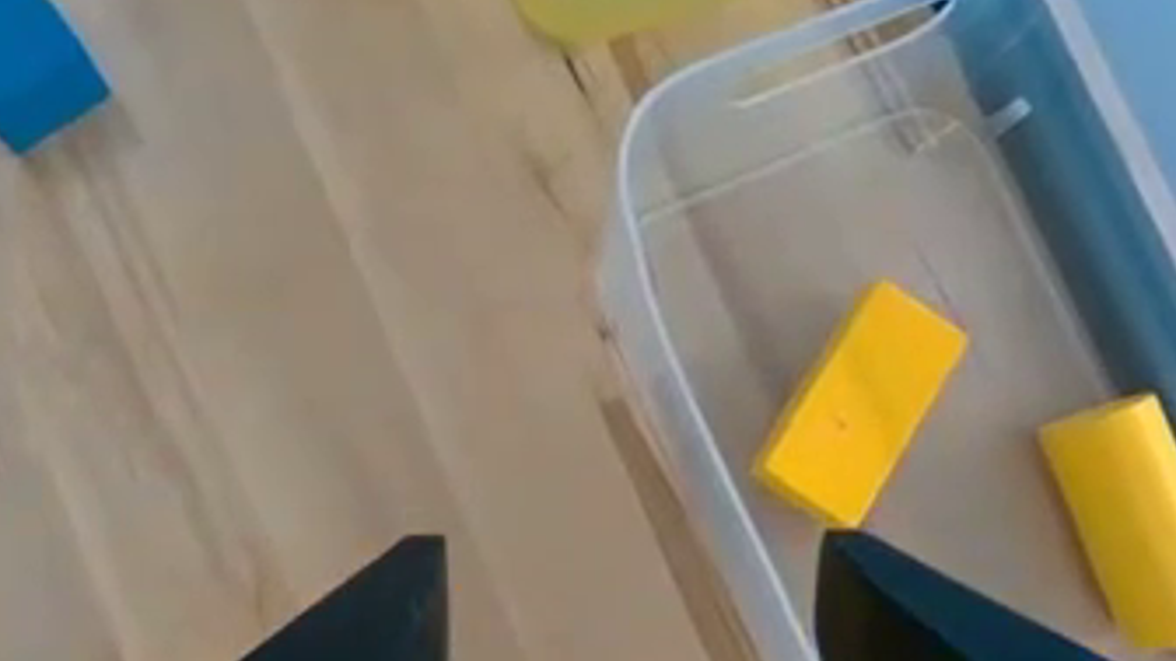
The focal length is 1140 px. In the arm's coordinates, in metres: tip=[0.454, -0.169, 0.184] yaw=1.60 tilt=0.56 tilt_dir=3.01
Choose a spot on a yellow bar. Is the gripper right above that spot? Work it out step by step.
Yellow bar: at (1114, 449)
Spot straight below the gripper: (508, 595)
Gap right in the picture ≈ 0.154 m
Gap up in the picture ≈ 0.038 m
Picture right, in the arm's axes = (cos(yaw), sin(yaw)) = (cos(1.60), sin(1.60)) = (-0.029, 1.000)
Picture up, in the arm's axes = (-sin(yaw), cos(yaw)) = (-1.000, -0.029)
Move = gap right * picture right + gap up * picture up = 0.154 * (-0.029, 1.000) + 0.038 * (-1.000, -0.029) = (-0.042, 0.153) m
New position = tip + move = (0.454, -0.169) + (-0.042, 0.153) = (0.412, -0.016) m
Length of the move = sqrt((-0.042)^2 + 0.153^2) = 0.159 m
Lined up (within 0.02 m)? 0.159 >= 0.02, so no
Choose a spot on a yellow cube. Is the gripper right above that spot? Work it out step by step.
Yellow cube: at (848, 421)
Spot straight below the gripper: (508, 595)
Gap right in the picture ≈ 0.085 m
Gap up in the picture ≈ 0.045 m
Picture right, in the arm's axes = (cos(yaw), sin(yaw)) = (cos(1.60), sin(1.60)) = (-0.029, 1.000)
Picture up, in the arm's axes = (-sin(yaw), cos(yaw)) = (-1.000, -0.029)
Move = gap right * picture right + gap up * picture up = 0.085 * (-0.029, 1.000) + 0.045 * (-1.000, -0.029) = (-0.047, 0.084) m
New position = tip + move = (0.454, -0.169) + (-0.047, 0.084) = (0.407, -0.085) m
Length of the move = sqrt((-0.047)^2 + 0.084^2) = 0.096 m
Lined up (within 0.02 m)? 0.096 >= 0.02, so no
